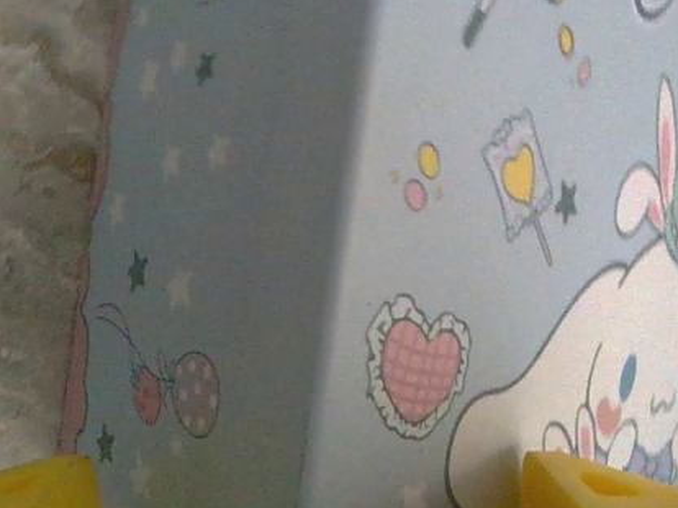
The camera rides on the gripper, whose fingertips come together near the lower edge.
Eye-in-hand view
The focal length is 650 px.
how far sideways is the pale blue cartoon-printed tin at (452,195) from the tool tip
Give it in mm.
I'd say 17 millimeters right.
